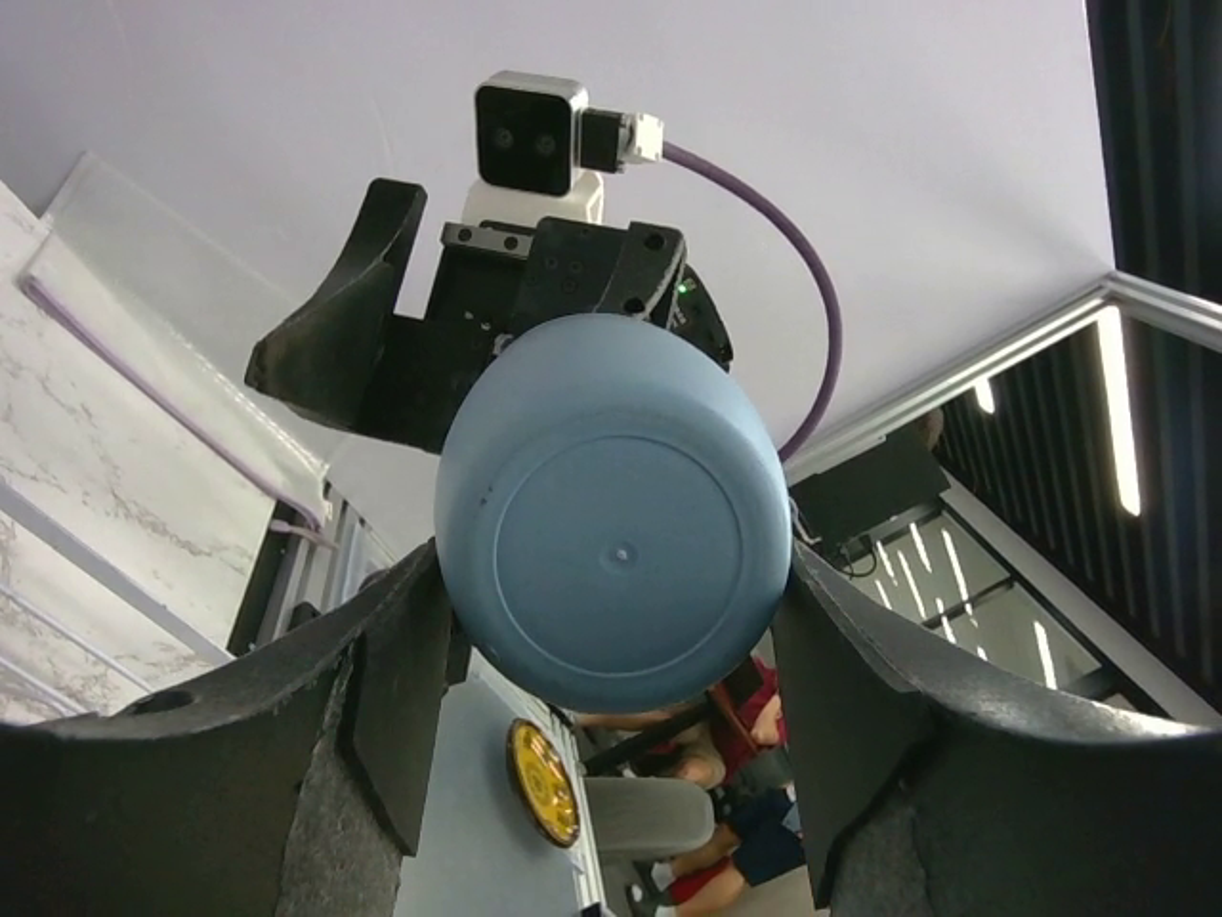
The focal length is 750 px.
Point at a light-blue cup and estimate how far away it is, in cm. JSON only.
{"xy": [613, 511], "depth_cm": 11.6}
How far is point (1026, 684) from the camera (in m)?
0.078
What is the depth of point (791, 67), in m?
0.715
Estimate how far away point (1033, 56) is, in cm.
76.2
